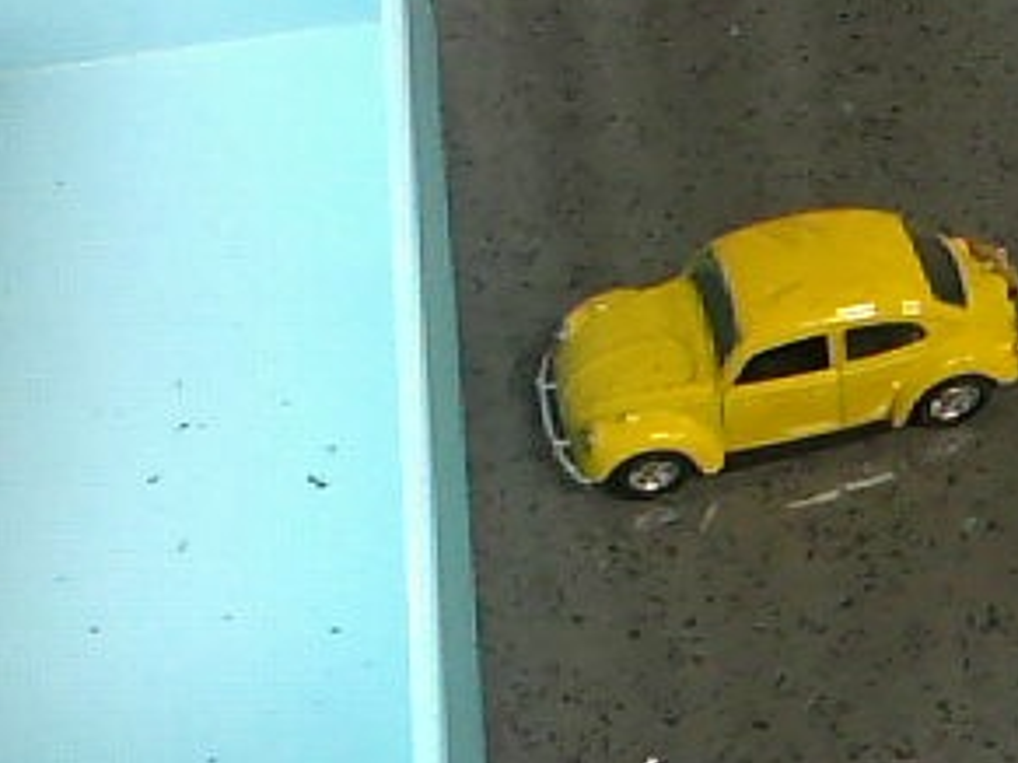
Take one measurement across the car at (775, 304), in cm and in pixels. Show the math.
Real size ≈ 4.7 cm
Edge pixels: (757, 227), (807, 438)
Apparent size = √((807 − 757)² + (438 − 227)²) = 217 px
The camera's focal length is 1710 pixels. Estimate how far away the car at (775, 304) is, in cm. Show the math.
Depth = focal length × real size ÷ apparent size = 1710 × 4.7 ÷ 217 = 37.0 cm
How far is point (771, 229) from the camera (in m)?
0.375
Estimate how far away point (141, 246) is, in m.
0.436
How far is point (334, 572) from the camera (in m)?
0.373
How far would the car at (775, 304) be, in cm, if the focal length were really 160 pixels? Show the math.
Depth = focal length × real size ÷ apparent size = 160 × 4.7 ÷ 217 = 3.5 cm
